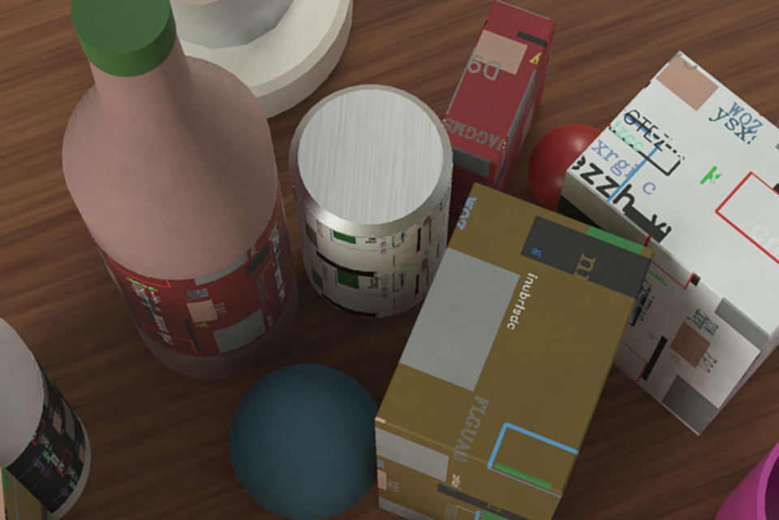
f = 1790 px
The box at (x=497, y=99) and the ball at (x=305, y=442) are 17cm apart.
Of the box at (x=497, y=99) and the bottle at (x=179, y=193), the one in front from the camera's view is the bottle.
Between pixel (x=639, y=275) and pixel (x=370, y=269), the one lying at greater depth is pixel (x=370, y=269).
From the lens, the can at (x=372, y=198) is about 71cm away.
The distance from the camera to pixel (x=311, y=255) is 77cm.
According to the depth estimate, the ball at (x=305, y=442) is 74cm from the camera.
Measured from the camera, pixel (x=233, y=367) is 80cm away.
